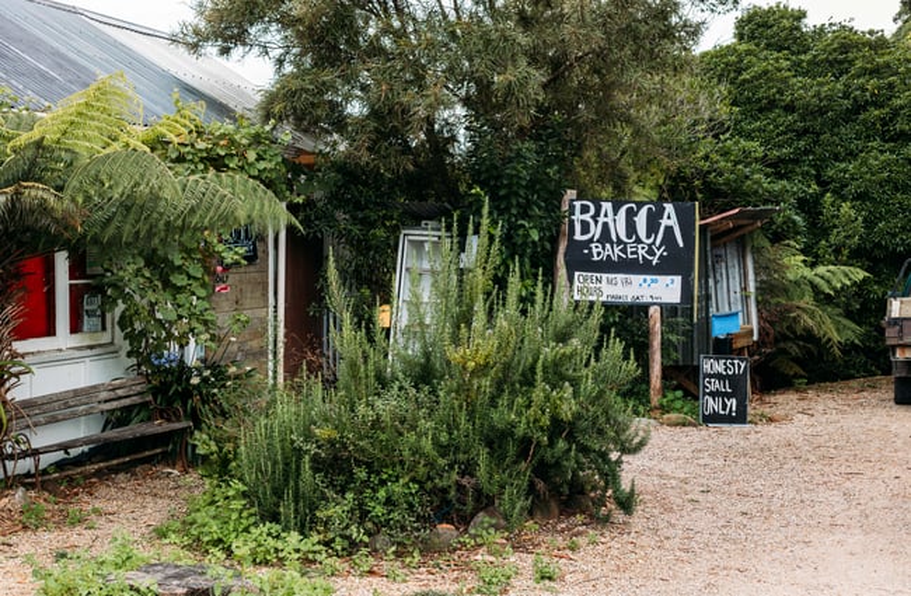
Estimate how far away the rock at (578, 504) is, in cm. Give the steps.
Opposite edges: (564, 505), (594, 506)
Real size ≈ 20.5 cm
Size in the image = √((594 - 564)² + (506 - 505)²) = 30 px
Focal length ≈ 970 px
Distance = focal length × real size / size in the image = 970 × 20.5 / 30 = 662.8 cm
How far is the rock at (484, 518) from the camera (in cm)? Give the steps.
Opposite edges: (467, 527), (505, 521)
Real size ≈ 23.5 cm
Size in the image = √((505 - 467)² + (527 - 521)²) = 38 px
Distance = focal length × real size / size in the image = 970 × 23.5 / 38 = 599.9 cm
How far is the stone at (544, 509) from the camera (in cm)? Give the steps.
Opposite edges: (531, 510), (560, 510)
Real size ≈ 19.0 cm
Size in the image = 560 - 531 = 29 px
Distance = focal length × real size / size in the image = 970 × 19.0 / 29 = 635.5 cm
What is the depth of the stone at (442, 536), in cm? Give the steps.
Opposite edges: (426, 538), (457, 537)
Real size ≈ 18.5 cm
Size in the image = √((457 - 426)² + (538 - 537)²) = 31 px
Distance = focal length × real size / size in the image = 970 × 18.5 / 31 = 578.9 cm
